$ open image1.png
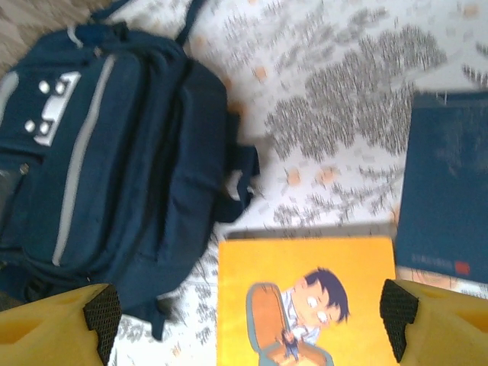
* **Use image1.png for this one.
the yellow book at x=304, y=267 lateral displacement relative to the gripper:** 4.4 cm to the right.
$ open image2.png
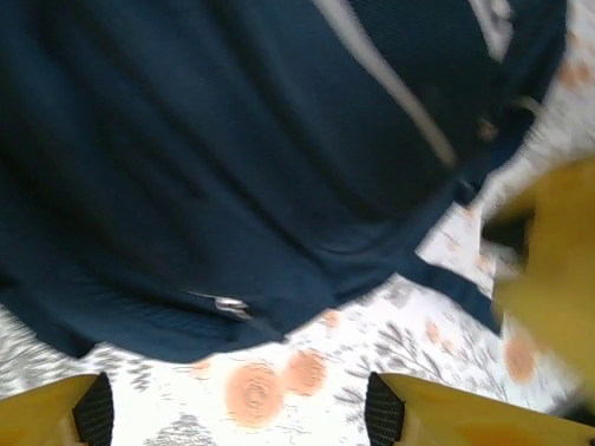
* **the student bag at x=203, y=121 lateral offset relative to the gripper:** 1.2 cm to the left.
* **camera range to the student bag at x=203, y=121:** 17.4 cm.
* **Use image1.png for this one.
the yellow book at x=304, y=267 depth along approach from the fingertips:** 10.8 cm.
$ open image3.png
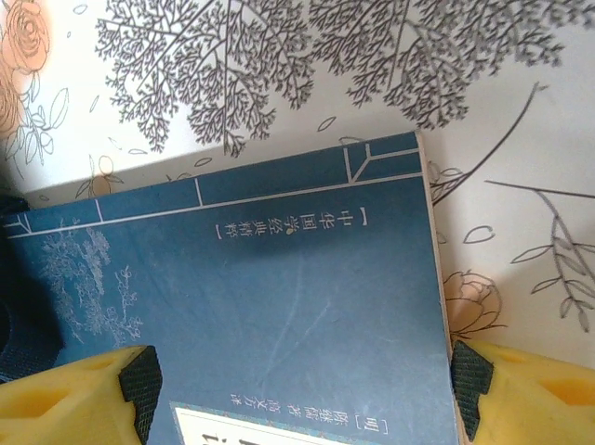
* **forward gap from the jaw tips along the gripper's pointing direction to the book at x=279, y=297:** 2.0 cm.
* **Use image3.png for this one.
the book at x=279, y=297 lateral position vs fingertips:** 0.7 cm to the left.
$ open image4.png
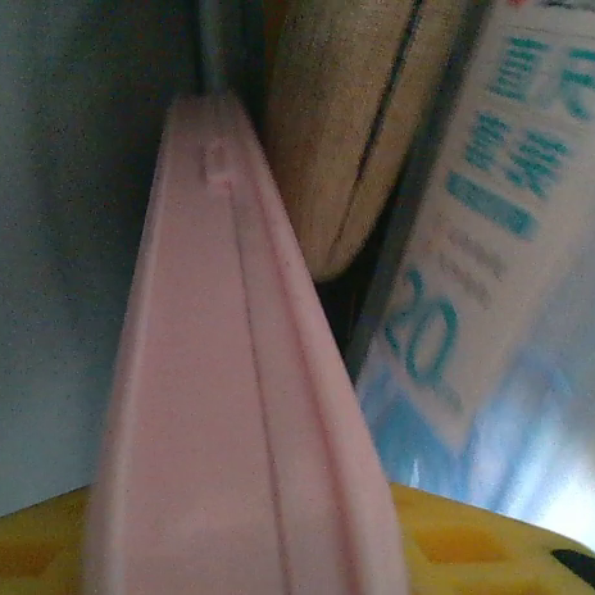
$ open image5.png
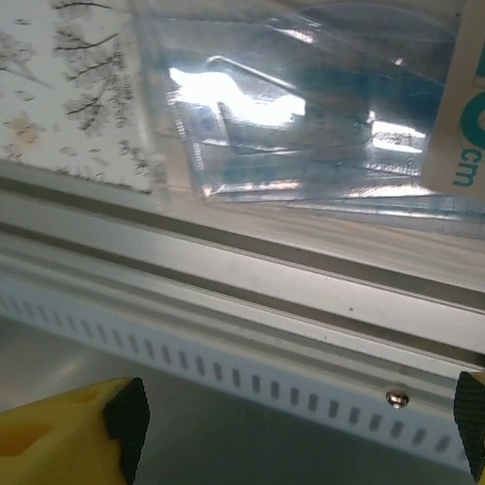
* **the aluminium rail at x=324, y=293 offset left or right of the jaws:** 1.1 cm to the right.
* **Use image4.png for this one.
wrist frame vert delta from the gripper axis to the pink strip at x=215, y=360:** 3.2 cm up.
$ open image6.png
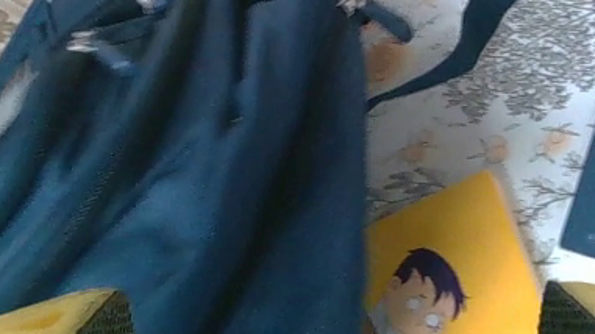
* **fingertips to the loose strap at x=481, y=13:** 27.9 cm.
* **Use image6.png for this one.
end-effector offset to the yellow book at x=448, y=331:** 5.3 cm to the right, 14.2 cm down, 12.7 cm forward.
